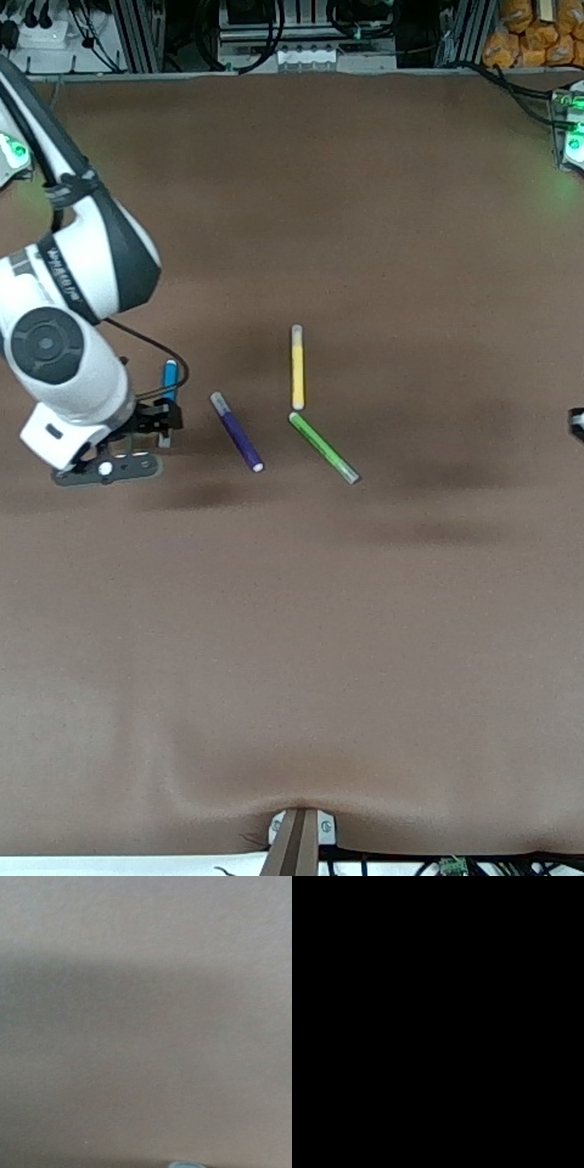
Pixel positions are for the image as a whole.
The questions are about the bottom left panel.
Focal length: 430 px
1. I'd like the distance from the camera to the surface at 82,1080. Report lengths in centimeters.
17.3 cm
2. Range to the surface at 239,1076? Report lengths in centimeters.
16.2 cm
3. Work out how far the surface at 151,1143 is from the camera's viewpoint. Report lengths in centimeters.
17.2 cm
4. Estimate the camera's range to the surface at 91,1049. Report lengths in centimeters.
17.1 cm
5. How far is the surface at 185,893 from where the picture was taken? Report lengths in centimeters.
15.8 cm
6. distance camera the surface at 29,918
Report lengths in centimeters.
16.9 cm
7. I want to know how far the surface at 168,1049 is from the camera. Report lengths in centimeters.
16.6 cm
